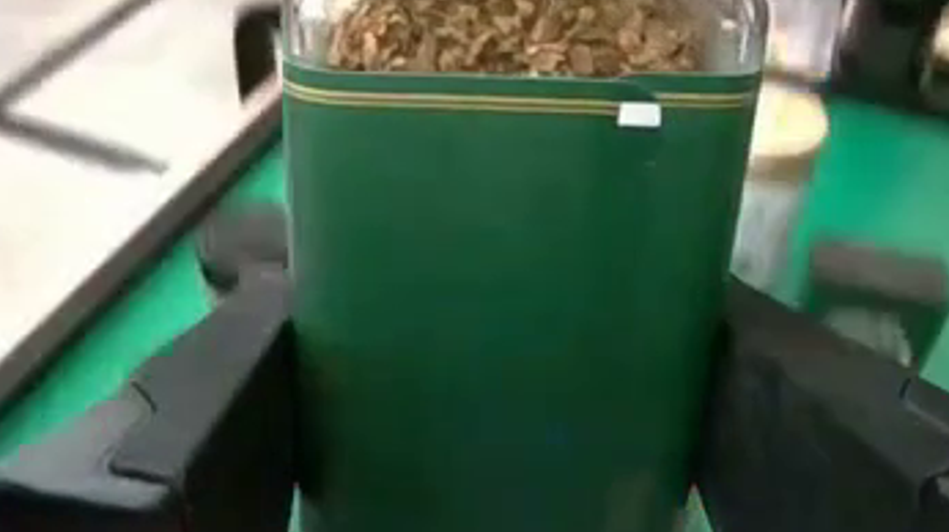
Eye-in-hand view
1. sideways and vertical correction to aim the gripper at the green-lidded jar at [522, 56], in cm? Positive means right and down.
0.0, -3.8
